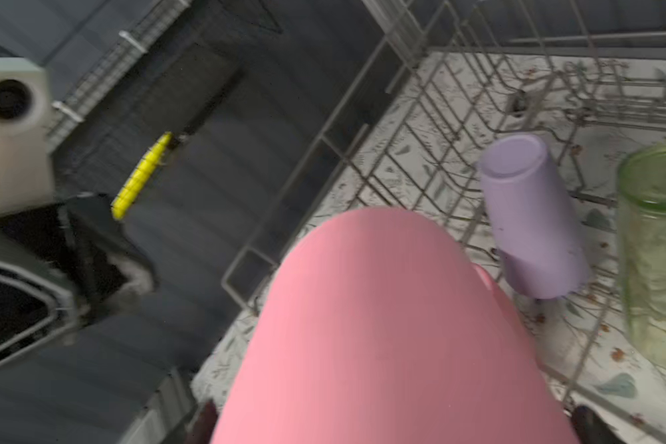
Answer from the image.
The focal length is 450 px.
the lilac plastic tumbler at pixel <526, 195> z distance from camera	34.8 cm
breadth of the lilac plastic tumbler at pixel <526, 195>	6.7 cm
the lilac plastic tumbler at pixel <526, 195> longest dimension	14.0 cm
